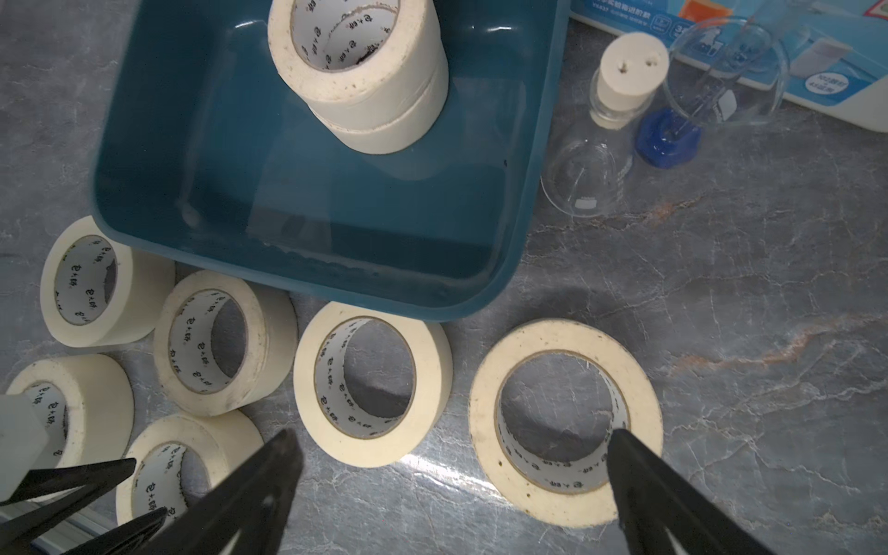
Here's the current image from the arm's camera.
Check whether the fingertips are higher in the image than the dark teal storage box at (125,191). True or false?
False
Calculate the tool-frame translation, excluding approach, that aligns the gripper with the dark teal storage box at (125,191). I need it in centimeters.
Left 28.6 cm and up 2.3 cm
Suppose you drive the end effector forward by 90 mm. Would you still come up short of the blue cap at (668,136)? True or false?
True
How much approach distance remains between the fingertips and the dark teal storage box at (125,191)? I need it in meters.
Roughly 0.207 m
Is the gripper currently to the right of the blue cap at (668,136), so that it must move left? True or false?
False
